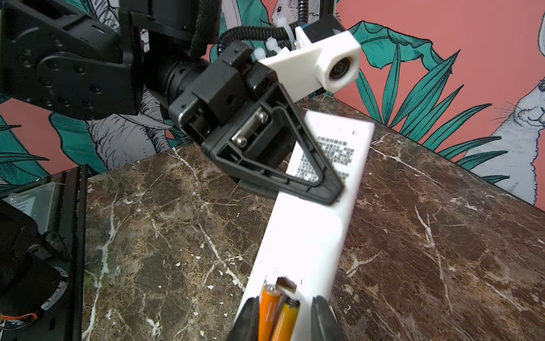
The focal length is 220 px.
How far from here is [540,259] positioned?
0.302m

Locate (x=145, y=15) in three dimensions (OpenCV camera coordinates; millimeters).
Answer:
(-88, -101, 163)

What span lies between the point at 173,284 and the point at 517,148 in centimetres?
64.9

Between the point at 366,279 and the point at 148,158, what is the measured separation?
0.540 meters

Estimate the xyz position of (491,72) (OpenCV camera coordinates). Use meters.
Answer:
(0.409, -0.171, 0.397)

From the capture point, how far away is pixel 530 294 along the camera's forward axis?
272 millimetres

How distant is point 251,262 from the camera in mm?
341

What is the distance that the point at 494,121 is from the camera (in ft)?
1.351

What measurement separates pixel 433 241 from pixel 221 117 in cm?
38.0

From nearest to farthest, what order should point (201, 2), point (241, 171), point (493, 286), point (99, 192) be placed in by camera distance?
point (241, 171) → point (201, 2) → point (493, 286) → point (99, 192)

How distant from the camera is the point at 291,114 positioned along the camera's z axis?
0.151 meters

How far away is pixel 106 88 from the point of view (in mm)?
169

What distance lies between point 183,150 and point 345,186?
1.705 ft

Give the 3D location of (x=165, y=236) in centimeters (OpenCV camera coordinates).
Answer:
(-18.8, 10.9, 39.0)

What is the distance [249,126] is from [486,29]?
513 millimetres

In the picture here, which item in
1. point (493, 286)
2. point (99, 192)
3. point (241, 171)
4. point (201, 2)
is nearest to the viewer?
point (241, 171)

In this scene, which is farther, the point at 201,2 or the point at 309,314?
the point at 201,2

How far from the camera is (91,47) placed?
0.157 meters

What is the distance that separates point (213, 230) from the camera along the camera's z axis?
15.31 inches

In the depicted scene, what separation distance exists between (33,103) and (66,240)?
34.0 cm

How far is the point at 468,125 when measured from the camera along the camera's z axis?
0.451 metres

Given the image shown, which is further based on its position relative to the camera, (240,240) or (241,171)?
(240,240)

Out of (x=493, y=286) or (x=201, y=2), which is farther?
(x=493, y=286)
